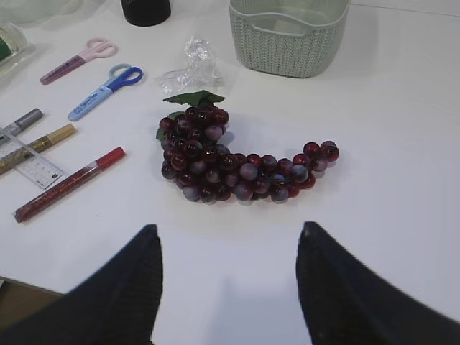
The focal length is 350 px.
(1) would 20 centimetres of forward travel leave the gripper short of the blue scissors near (x=117, y=82)
1. No
2. Yes
Solution: 2
(2) What's the remaining forward stroke to the ruler near (x=39, y=170)?
1. 48.7 centimetres
2. 27.1 centimetres
Solution: 2
(3) Is the ruler near (x=39, y=170) leftward or rightward of the gripper?
1. left
2. right
Solution: 1
(4) Exercise: find the lateral displacement from the fingertips to the gold pen near (x=42, y=144).
1. 21.6 centimetres left
2. 21.6 centimetres right
Solution: 1
(5) Exercise: find the lateral displacement from the fingertips to the blue scissors near (x=117, y=82).
1. 14.7 centimetres left
2. 14.7 centimetres right
Solution: 1
(6) How far in front of the tool tip does the gold pen near (x=42, y=144) sit along the approach axis, ignoring sideways offset?
1. 9.5 centimetres
2. 16.9 centimetres
3. 30.0 centimetres
Solution: 3
